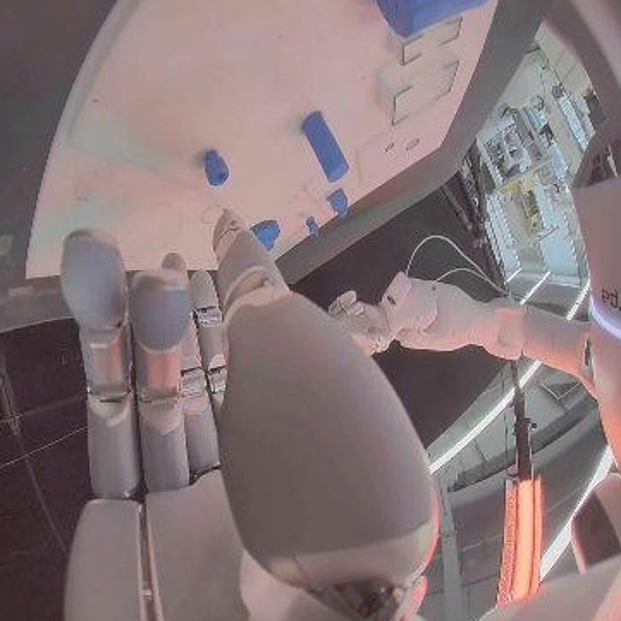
### What's the straight distance from the spot at x=234, y=153 over to the spot at x=391, y=164? Give it in millimetres. A rough figure will do.
250

### Compute the depth of the spot at x=234, y=153 in camera coordinates. Give it in millimetres. A rough figure will do.
150

### Distance, the spot at x=394, y=90 to the spot at x=260, y=67? Give it in millimetres. A rough figure will do.
108

### Camera distance of the spot at x=391, y=164? Give it in millimetres. A rough figure will do.
311

### Distance from the spot at x=449, y=136 to the spot at x=370, y=160? Give it in millimetres. A rough figure will do.
199

### The spot at x=394, y=90 is how far from the camera? Give it in millimetres. A rough figure will do.
148

